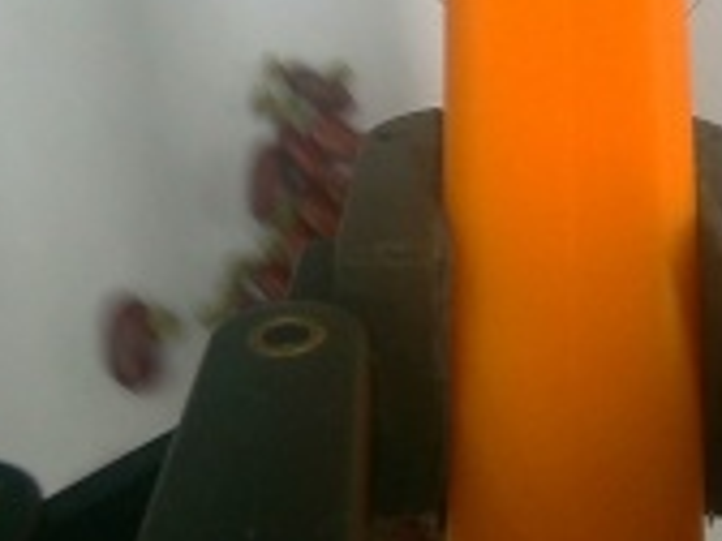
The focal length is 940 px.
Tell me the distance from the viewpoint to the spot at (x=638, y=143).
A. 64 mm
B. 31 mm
A. 64 mm
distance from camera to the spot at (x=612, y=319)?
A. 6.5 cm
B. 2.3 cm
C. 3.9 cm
A. 6.5 cm
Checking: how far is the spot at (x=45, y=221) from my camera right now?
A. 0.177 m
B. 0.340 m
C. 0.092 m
A. 0.177 m
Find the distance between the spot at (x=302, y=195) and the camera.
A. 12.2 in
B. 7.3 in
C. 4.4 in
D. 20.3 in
B. 7.3 in
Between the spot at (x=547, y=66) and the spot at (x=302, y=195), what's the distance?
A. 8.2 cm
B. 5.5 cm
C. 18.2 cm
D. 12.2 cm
D. 12.2 cm
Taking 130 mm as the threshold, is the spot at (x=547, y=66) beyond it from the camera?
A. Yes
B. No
B. No
